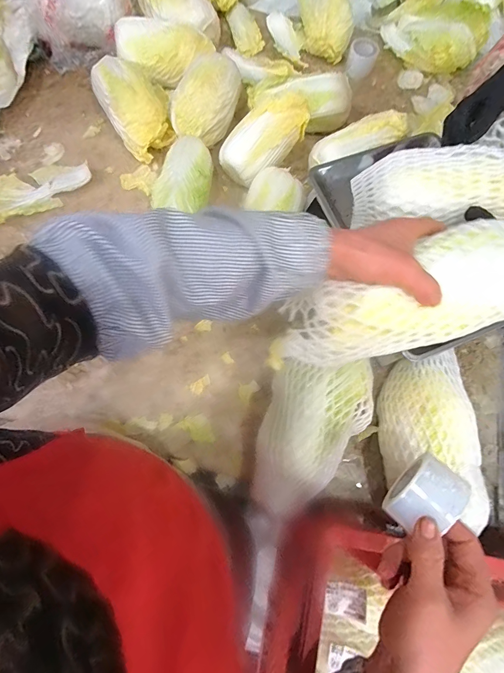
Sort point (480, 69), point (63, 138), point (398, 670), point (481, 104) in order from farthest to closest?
point (63, 138) → point (480, 69) → point (481, 104) → point (398, 670)

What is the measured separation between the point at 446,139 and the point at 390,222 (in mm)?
195

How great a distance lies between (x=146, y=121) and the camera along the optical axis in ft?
1.888

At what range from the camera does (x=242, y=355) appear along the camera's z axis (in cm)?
52.9

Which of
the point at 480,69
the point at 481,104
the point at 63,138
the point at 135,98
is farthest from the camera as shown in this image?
the point at 63,138

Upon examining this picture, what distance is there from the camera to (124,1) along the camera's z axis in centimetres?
64.9

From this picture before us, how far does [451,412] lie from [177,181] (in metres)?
0.520

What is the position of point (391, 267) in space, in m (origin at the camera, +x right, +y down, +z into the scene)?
(0.125, -0.062, 0.293)

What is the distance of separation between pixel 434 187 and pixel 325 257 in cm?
19.7

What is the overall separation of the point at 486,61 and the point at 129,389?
2.246 ft

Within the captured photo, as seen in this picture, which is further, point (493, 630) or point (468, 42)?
point (468, 42)

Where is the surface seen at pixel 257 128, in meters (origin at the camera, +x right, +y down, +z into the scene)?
(0.010, -0.346, 0.546)

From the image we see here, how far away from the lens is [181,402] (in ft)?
1.650

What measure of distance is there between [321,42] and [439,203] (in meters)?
0.554

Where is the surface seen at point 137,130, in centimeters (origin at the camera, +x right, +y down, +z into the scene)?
(-20.2, -36.5, 57.9)

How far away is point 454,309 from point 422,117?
588 millimetres

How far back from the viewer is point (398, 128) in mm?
551

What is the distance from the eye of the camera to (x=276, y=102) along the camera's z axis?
545mm

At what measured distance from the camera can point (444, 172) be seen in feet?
1.228

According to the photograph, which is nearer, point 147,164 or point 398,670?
point 398,670

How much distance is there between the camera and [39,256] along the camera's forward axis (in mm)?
231

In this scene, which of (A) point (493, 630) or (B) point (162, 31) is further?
(B) point (162, 31)

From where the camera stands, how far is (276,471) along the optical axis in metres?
0.406
